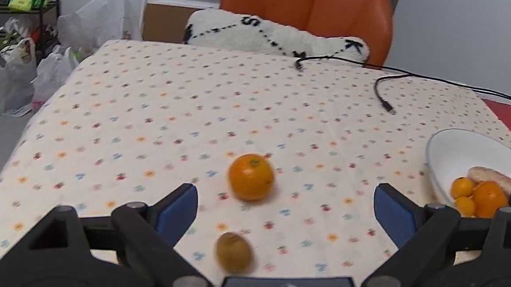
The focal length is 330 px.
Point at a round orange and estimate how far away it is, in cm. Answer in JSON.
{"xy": [249, 173], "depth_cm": 25.4}
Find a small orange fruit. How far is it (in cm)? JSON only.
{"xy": [489, 197], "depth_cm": 28.0}
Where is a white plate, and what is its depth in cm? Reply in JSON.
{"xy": [454, 151], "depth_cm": 36.7}
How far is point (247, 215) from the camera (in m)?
0.255
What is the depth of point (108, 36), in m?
1.344
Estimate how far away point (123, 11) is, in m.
1.356
